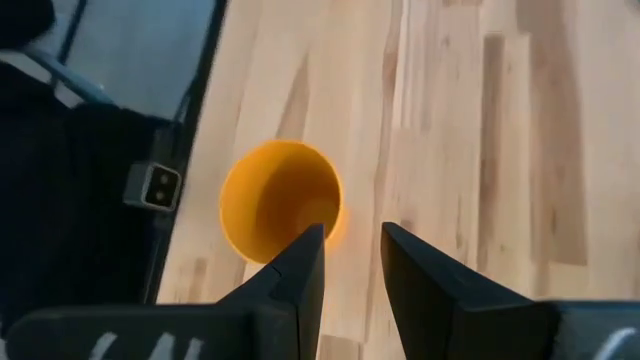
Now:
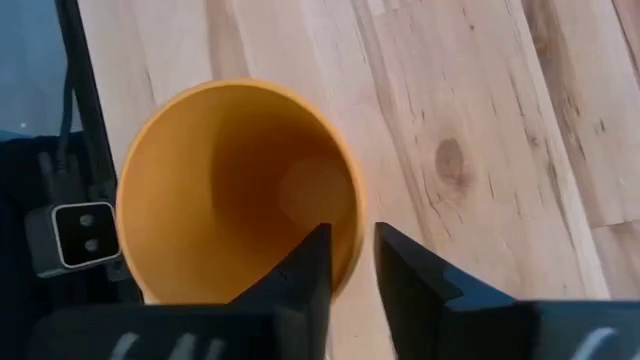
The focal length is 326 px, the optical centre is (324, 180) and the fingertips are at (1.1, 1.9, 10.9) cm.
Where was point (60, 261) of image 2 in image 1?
[141, 197]
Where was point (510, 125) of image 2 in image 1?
[448, 225]
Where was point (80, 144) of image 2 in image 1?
[178, 132]
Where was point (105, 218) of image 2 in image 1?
[172, 182]
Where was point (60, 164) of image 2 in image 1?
[164, 139]
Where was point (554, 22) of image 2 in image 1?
[495, 178]
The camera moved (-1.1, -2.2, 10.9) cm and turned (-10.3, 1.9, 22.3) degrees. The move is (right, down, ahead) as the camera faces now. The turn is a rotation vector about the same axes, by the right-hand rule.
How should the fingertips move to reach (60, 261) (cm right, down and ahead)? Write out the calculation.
Match in image 1: (141, 197)
Lens distortion: small
Corrected for the turn = (141, 197) rotated by (10.3, -1.9, -22.3) degrees = (138, 210)
Parallax in x = 138 − 60 = 78 px
Pixels from centre = 138 − 324 = -186 px
Depth = (focal length × move right − pixels from centre × move ahead) / parallax = (326 × (-1.1) − (-186) × 10.9) / 78 = (-358.6 − (-2027.4)) / 78 = 1668.8 / 78 = 21.4 cm
Right of the camera ≈ -17.6 cm
Down from the camera ≈ 5.4 cm
Offset = (right, down, depth) − fingertips = (-17.6, 5.4, 21.4) − (1.1, 1.9, 10.9) = (-18.7, 3.5, 10.5) cm
Is that point where the fingertips would close? no
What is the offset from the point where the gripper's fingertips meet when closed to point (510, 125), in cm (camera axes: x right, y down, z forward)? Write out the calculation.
Match in image 1: (448, 225)
Lens distortion: small
Corrected for the turn = (448, 225) rotated by (10.3, -1.9, -22.3) degrees = (433, 119)
Parallax in x = 433 − 510 = -77 px
Pixels from centre = 433 − 324 = 109 px
Depth = (focal length × move right − pixels from centre × move ahead) / parallax = (326 × (-1.1) − 109 × 10.9) / (-77) = (-358.6 − 1188.1) / (-77) = -1546.7 / (-77) = 20.1 cm
Right of the camera = (x − centre x) × depth / focal length = (510 − 324) × 20.1 / 326 = 11.5 cm
Down from the camera = (y − centre y) × depth / focal length = (125 − 180) × 20.1 / 326 = -3.4 cm
Offset = (right, down, depth) − fingertips = (11.5, -3.4, 20.1) − (1.1, 1.9, 10.9) = (10.4, -5.3, 9.2) cm
Is that point where the fingertips would close? no
